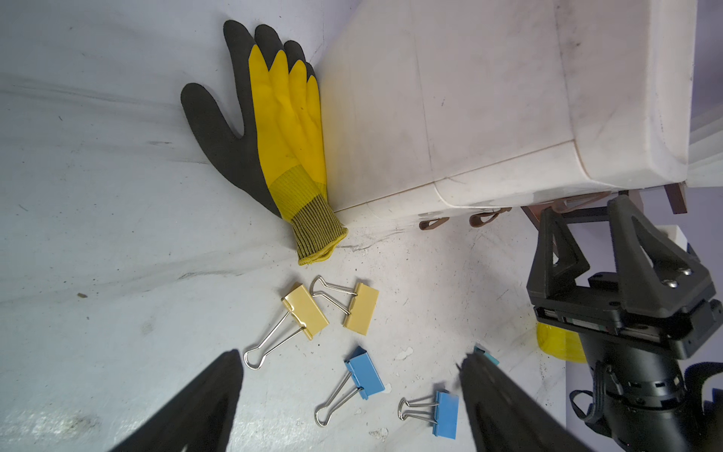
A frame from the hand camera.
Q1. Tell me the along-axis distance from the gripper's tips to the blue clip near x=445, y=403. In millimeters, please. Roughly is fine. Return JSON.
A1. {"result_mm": 149}

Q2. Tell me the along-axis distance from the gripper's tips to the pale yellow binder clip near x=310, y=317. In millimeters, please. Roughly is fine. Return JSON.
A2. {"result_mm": 129}

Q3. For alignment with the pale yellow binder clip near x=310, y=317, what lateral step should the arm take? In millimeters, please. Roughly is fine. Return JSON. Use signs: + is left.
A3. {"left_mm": 47}

